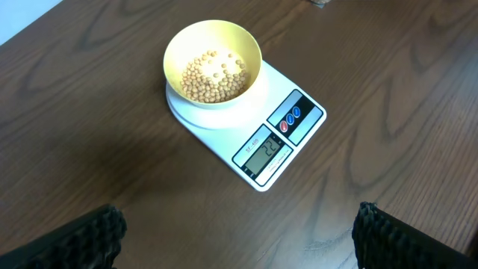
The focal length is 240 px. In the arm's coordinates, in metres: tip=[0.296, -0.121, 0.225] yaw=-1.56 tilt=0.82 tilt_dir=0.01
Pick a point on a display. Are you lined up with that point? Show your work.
Display: pixel (263, 155)
Going straight down, the gripper lands at: (239, 224)
Gap right in the picture ≈ 0.031 m
Gap up in the picture ≈ 0.087 m
Picture right, in the arm's axes = (cos(yaw), sin(yaw)) = (cos(-1.56), sin(-1.56)) = (0.011, -1.000)
Picture up, in the arm's axes = (-sin(yaw), cos(yaw)) = (1.000, 0.011)
Move = gap right × picture right + gap up × picture up = 0.031 × (0.011, -1.000) + 0.087 × (1.000, 0.011) = (0.087, -0.030) m
New position = tip + move = (0.296, -0.121) + (0.087, -0.030) = (0.383, -0.151) m
Length of the move = √(0.087² + (-0.030)²) = 0.092 m
Lined up (within 0.02 m)? 0.092 ≥ 0.02, so no
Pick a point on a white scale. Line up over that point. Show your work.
White scale: pixel (256, 133)
Going straight down, the gripper lands at: (239, 224)
Gap right in the picture ≈ 0.022 m
Gap up in the picture ≈ 0.117 m
Picture right, in the arm's axes = (cos(yaw), sin(yaw)) = (cos(-1.56), sin(-1.56)) = (0.011, -1.000)
Picture up, in the arm's axes = (-sin(yaw), cos(yaw)) = (1.000, 0.011)
Move = gap right × picture right + gap up × picture up = 0.022 × (0.011, -1.000) + 0.117 × (1.000, 0.011) = (0.117, -0.021) m
New position = tip + move = (0.296, -0.121) + (0.117, -0.021) = (0.413, -0.142) m
Length of the move = √(0.117² + (-0.021)²) = 0.119 m
Already lined up (within 0.02 m)? 0.119 ≥ 0.02, so no
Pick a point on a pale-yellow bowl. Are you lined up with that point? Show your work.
Pale-yellow bowl: pixel (211, 34)
Going straight down, the gripper lands at: (239, 224)
Gap right in the picture ≈ -0.038 m
Gap up in the picture ≈ 0.238 m
Picture right, in the arm's axes = (cos(yaw), sin(yaw)) = (cos(-1.56), sin(-1.56)) = (0.011, -1.000)
Picture up, in the arm's axes = (-sin(yaw), cos(yaw)) = (1.000, 0.011)
Move = gap right × picture right + gap up × picture up = -0.038 × (0.011, -1.000) + 0.238 × (1.000, 0.011) = (0.238, 0.041) m
New position = tip + move = (0.296, -0.121) + (0.238, 0.041) = (0.534, -0.080) m
Length of the move = √(0.238² + 0.041²) = 0.242 m
Lined up (within 0.02 m)? 0.242 ≥ 0.02, so no
